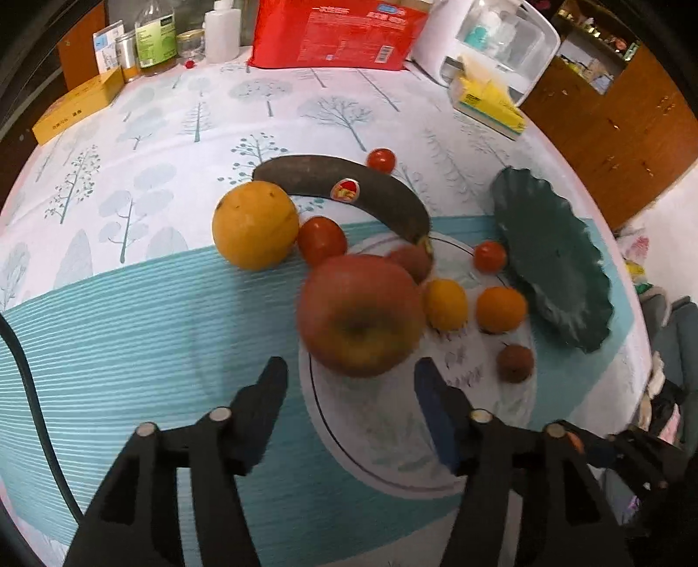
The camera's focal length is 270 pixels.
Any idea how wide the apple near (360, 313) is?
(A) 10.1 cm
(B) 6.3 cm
B

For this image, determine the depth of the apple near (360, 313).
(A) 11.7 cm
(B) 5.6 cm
A

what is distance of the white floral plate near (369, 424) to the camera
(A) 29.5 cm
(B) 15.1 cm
B

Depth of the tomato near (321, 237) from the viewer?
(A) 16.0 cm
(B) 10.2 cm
A

